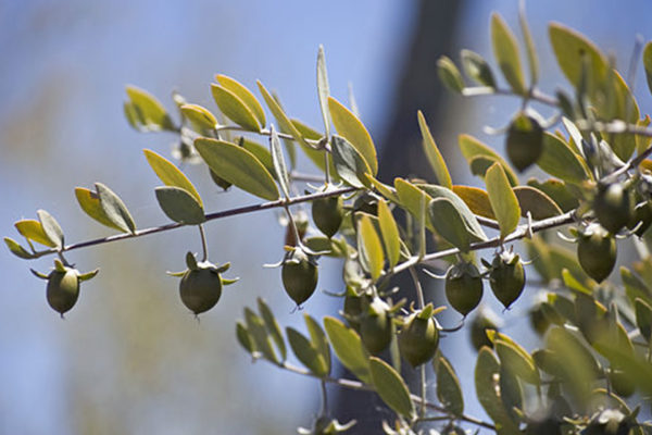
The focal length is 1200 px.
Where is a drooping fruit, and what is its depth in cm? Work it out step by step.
Position in the image: (524, 141)
Edge pixels: (522, 171), (525, 114)
Size in the image = √((525 - 522)² + (171 - 114)²) = 57 px
Physical size ≈ 1.6 cm
Distance from the camera = focal length × physical size / size in the image = 1200 × 1.6 / 57 = 33.7 cm
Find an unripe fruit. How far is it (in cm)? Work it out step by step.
Position in the image: (299, 276)
Edge pixels: (297, 249), (301, 302)
Size in the image = √((301 - 297)² + (302 - 249)²) = 53 px
Physical size ≈ 1.8 cm
Distance from the camera = focal length × physical size / size in the image = 1200 × 1.8 / 53 = 40.8 cm
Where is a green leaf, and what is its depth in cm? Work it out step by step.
Position in the image: (323, 89)
Edge pixels: (320, 45), (327, 136)
Size in the image = √((327 - 320)² + (136 - 45)²) = 91 px
Physical size ≈ 3.3 cm
Distance from the camera = focal length × physical size / size in the image = 1200 × 3.3 / 91 = 43.5 cm
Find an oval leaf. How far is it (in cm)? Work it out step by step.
Position in the image: (237, 166)
Edge pixels: (196, 139), (277, 195)
Size in the image = √((277 - 196)² + (195 - 139)²) = 98 px
Physical size ≈ 3.3 cm
Distance from the camera = focal length × physical size / size in the image = 1200 × 3.3 / 98 = 40.4 cm
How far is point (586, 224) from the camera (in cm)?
39.7
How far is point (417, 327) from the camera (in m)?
0.399
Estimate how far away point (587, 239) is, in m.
0.390
